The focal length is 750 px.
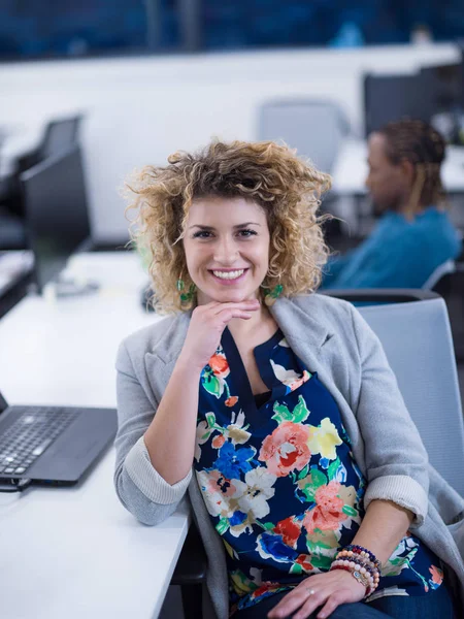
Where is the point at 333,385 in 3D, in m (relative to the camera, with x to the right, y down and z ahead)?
(0.19, 0.14, 1.38)

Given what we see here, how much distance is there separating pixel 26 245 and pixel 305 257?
245 centimetres

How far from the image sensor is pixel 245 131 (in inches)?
210

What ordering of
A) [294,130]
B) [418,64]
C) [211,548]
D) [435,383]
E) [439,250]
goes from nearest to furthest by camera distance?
1. [211,548]
2. [435,383]
3. [439,250]
4. [294,130]
5. [418,64]

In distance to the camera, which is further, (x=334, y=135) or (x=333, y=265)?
(x=334, y=135)

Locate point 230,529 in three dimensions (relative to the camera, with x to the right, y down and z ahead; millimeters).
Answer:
(-3, 386, 1319)

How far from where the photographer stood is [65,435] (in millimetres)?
1564

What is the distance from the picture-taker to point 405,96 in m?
4.42

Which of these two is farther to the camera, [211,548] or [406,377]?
[406,377]

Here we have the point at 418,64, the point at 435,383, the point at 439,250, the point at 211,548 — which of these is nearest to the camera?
the point at 211,548

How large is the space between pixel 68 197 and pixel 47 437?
43.0 inches

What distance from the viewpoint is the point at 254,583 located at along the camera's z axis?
4.39 ft

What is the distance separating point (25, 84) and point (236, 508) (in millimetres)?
4780

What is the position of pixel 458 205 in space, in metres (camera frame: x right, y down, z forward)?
(1.56, -0.71, 5.19)

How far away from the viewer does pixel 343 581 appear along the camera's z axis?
4.01 ft

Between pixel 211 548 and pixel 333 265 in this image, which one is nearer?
pixel 211 548

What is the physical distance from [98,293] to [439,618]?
1532 mm

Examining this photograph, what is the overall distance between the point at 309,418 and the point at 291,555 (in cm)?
24

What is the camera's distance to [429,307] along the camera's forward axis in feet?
5.26

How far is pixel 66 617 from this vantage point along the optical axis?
1088mm

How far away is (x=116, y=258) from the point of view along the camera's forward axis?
9.30 ft

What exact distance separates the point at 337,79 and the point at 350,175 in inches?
66.7

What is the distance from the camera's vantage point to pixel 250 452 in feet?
4.29
